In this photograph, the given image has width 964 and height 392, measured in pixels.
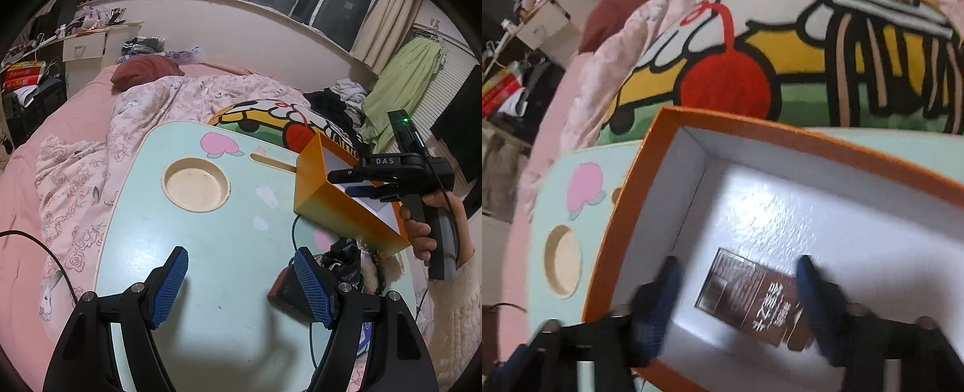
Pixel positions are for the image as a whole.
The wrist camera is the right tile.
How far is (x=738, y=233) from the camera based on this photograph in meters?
0.175

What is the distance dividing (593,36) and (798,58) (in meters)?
0.786

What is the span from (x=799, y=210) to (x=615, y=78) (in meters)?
0.585

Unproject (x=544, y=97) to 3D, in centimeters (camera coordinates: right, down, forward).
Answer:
(-111.3, -60.1, 117.9)

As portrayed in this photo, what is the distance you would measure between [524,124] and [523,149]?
0.346 m

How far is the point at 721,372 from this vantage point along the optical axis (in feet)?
0.455

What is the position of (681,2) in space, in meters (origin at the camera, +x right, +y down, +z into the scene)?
(-0.123, -0.530, 0.535)

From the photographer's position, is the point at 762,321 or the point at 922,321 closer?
the point at 922,321

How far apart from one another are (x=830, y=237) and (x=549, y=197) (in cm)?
31.3

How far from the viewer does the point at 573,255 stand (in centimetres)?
22.3

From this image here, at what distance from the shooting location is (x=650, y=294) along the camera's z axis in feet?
0.283

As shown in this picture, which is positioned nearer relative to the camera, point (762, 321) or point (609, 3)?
point (762, 321)

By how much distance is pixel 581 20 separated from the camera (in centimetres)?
84.7

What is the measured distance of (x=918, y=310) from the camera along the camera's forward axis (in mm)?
114

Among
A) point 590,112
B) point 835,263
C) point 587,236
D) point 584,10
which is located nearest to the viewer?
point 835,263

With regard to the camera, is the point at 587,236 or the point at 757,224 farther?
the point at 587,236

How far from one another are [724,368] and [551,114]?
0.962 metres

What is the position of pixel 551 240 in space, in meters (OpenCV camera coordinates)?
(-0.199, 0.051, 0.238)

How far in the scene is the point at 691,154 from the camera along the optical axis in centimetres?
17.7

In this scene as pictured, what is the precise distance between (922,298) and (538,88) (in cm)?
176.9

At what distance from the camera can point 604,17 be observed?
2.074 ft

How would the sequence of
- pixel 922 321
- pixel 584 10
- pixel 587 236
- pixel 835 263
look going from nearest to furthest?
pixel 922 321 → pixel 835 263 → pixel 587 236 → pixel 584 10

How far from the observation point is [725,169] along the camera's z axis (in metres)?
0.190
